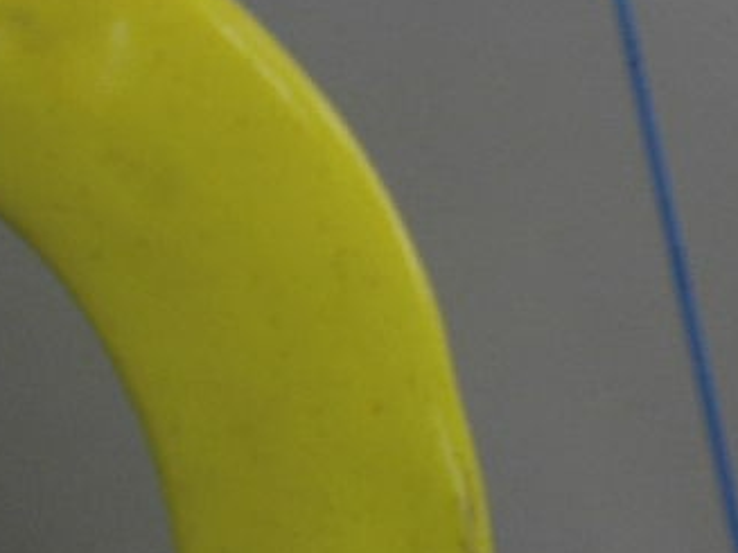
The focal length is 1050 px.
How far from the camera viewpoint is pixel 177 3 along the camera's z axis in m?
0.117

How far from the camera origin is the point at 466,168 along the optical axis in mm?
394

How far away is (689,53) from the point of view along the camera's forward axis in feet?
1.519

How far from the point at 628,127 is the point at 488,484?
158 millimetres

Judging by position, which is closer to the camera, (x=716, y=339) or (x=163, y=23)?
(x=163, y=23)

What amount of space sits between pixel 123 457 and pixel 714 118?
0.973ft

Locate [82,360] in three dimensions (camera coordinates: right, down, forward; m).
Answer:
(-0.086, 0.025, 0.311)

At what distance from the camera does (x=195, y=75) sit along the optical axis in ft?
0.376

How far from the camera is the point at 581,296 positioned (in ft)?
1.376

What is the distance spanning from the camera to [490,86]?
1.323 feet

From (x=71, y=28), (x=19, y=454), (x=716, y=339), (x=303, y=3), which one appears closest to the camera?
(x=71, y=28)

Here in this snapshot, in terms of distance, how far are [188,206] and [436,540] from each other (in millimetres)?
47

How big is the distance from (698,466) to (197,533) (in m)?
0.360

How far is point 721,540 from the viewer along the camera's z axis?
44.8 centimetres

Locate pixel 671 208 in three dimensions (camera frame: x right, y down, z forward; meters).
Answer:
(0.125, -0.028, 0.450)

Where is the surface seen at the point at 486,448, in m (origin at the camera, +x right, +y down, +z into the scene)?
(0.042, 0.062, 0.389)

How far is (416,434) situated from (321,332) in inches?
0.63

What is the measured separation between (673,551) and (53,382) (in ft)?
0.854

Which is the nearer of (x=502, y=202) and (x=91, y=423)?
(x=91, y=423)

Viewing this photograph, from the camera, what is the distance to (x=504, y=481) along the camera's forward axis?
0.392 meters

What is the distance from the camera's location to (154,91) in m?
0.113

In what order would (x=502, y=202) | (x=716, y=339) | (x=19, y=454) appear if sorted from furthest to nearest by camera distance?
(x=716, y=339) → (x=502, y=202) → (x=19, y=454)

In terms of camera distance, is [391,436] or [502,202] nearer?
[391,436]
